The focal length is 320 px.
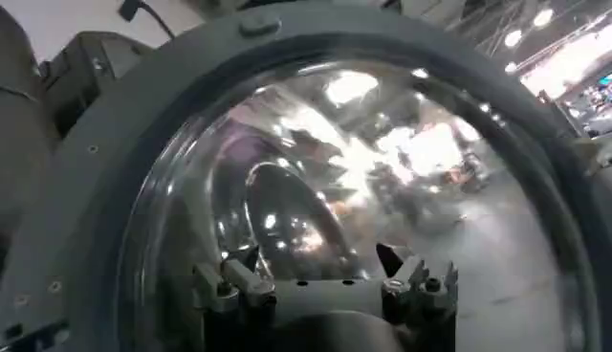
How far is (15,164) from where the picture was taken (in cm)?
29.7

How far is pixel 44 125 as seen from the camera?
352 millimetres

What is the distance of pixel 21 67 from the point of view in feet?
1.201

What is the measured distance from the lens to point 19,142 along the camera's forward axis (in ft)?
1.032
